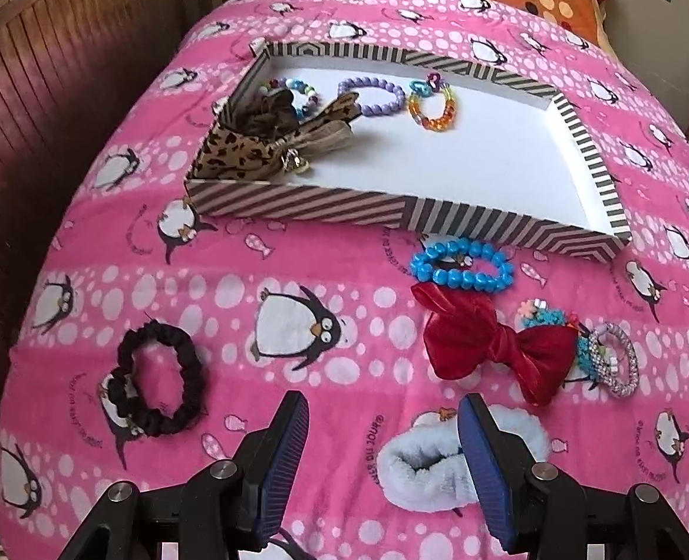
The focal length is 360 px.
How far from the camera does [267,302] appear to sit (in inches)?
8.56

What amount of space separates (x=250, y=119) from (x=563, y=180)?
28.7 cm

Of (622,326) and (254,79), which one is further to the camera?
(254,79)

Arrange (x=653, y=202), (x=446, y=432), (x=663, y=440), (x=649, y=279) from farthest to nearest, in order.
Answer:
(x=653, y=202) > (x=649, y=279) > (x=663, y=440) > (x=446, y=432)

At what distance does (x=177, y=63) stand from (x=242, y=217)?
28.5 cm

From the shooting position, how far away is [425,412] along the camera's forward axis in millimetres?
188

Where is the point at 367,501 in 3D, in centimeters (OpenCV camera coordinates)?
(1.0, 11.3, 16.2)

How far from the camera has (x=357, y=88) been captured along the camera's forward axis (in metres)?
0.336

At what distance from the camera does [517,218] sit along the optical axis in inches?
8.47

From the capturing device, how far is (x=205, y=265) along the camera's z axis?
0.749ft

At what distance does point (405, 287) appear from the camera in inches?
8.87

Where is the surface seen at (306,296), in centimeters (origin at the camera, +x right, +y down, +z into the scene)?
(-2.3, 1.0, 22.1)

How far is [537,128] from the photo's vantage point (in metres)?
0.329

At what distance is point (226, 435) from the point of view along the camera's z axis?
0.177 metres

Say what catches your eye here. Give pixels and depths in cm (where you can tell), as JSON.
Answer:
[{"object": "rainbow bracelet", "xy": [434, 106]}, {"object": "striped box", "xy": [398, 213], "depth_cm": 22.9}, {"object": "purple bracelet", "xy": [371, 95]}, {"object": "red bow", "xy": [489, 346], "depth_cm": 19.1}, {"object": "leopard bow", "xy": [245, 148], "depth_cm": 23.1}, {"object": "black scrunchie", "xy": [159, 378], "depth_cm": 19.1}]

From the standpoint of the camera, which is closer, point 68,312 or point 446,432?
point 446,432

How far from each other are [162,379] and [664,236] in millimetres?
468

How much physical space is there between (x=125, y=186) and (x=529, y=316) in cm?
32.7
